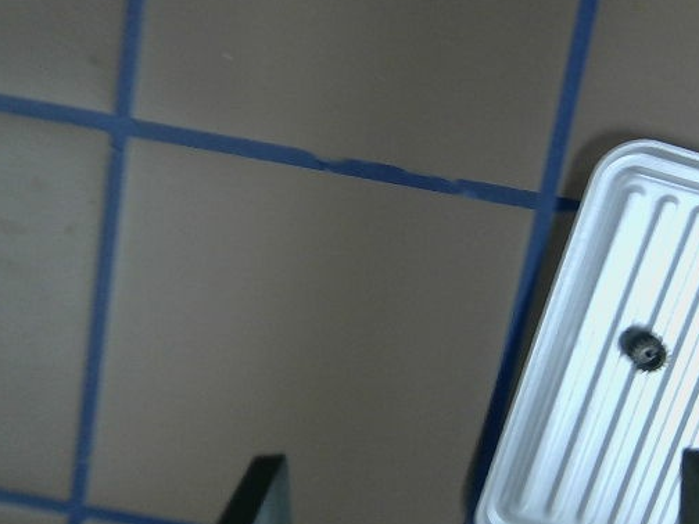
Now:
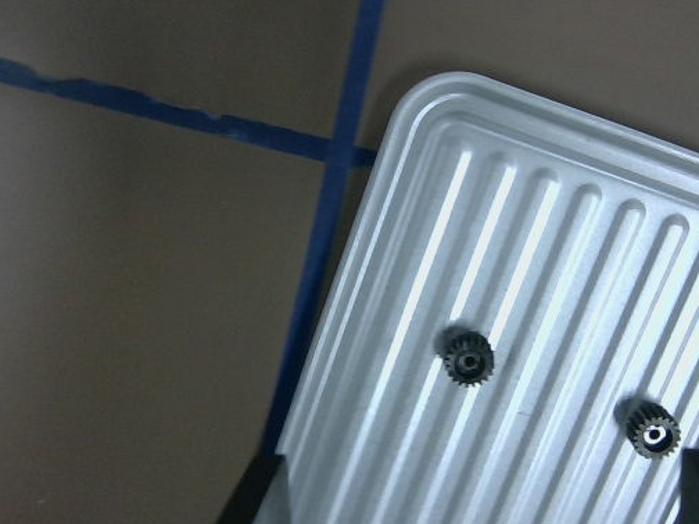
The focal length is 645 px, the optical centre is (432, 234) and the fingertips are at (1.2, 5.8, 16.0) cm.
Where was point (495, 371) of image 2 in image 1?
[666, 360]
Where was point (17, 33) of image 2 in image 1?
[303, 130]
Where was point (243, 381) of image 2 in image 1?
[472, 379]
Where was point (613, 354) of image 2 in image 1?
out of view
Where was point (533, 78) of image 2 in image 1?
[694, 137]
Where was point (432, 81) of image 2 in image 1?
[619, 147]
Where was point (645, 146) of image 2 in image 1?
out of view
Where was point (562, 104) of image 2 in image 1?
out of view
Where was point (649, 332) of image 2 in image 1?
out of view
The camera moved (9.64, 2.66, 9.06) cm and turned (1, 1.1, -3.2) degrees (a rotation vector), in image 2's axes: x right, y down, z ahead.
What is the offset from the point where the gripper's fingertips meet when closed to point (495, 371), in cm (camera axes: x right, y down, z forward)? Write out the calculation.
Same point in image 1: (666, 360)
Lens distortion: small
Without the rotation = (666, 360) rotated by (-1, -1.1, 3.2) degrees = (645, 383)
Disparity in x = 645 - 495 = 150 px
Pixels from centre = 645 - 432 = 213 px
Depth = (focal length · move right - pixels from centre · move ahead) / disparity = (645 · 9.64 - 213 · 9.06) / 150 = (6217.8 - 1929.78) / 150 = 4288.02 / 150 = 28.6 cm
Right of the camera = (x - centre x) · depth / focal length = (495 - 432) · 28.6 / 645 = 2.8 cm
Down from the camera = (y - centre y) · depth / focal length = (371 - 234) · 28.6 / 645 = 6.1 cm
Offset = (right, down, depth) - fingertips = (2.8, 6.1, 28.6) - (1.2, 5.8, 16.0) = (1.6, 0.3, 12.6) cm
Between the fingers? no
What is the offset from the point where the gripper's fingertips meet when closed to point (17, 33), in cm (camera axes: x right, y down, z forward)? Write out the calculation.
Same point in image 1: (303, 130)
Lens distortion: small
Without the rotation = (303, 130) rotated by (-1, -1.1, 3.2) degrees = (296, 134)
Disparity in x = 296 - 17 = 279 px
Pixels from centre = 296 - 432 = -136 px
Depth = (focal length · move right - pixels from centre · move ahead) / disparity = (645 · 9.64 - (-136) · 9.06) / 279 = (6217.8 - (-1232.16)) / 279 = 7449.96 / 279 = 26.7 cm
Right of the camera = (x - centre x) · depth / focal length = (17 - 432) · 26.7 / 645 = -17.2 cm
Down from the camera = (y - centre y) · depth / focal length = (33 - 234) · 26.7 / 645 = -8.3 cm
Offset = (right, down, depth) - fingertips = (-17.2, -8.3, 26.7) - (1.2, 5.8, 16.0) = (-18.4, -14.1, 10.7) cm
Between the fingers? no
